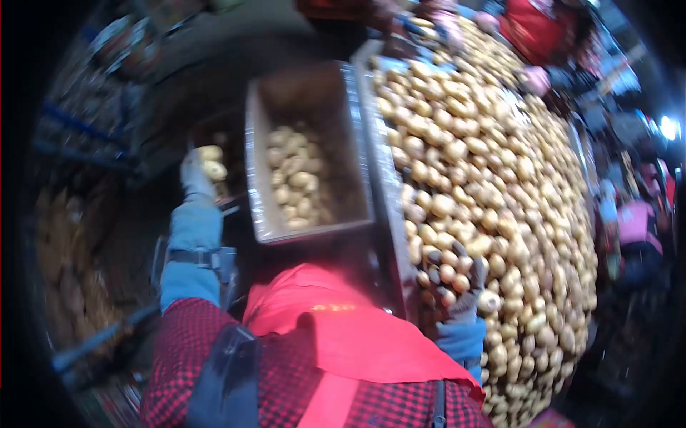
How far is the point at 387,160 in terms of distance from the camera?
1.398 ft

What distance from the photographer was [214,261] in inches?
12.89

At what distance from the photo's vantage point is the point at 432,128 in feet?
1.409

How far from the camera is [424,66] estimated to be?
486 mm

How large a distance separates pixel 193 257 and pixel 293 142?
0.425m

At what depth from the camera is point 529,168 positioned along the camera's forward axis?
1.546 ft

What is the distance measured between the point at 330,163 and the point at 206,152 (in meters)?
0.372

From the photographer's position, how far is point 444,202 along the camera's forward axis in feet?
1.493

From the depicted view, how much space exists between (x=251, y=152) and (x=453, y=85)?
1.676 feet

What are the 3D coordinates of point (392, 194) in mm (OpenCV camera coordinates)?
(73, -51, 427)

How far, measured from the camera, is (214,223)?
338mm

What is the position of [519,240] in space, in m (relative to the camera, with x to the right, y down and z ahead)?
(0.360, 0.044, 0.384)

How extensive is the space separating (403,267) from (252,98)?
1.660 feet

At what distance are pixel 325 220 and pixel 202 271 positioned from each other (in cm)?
37.2

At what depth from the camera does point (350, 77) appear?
43.8cm

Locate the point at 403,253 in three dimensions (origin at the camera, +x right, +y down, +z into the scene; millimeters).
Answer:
(94, 64, 422)

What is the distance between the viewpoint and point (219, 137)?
0.569 metres
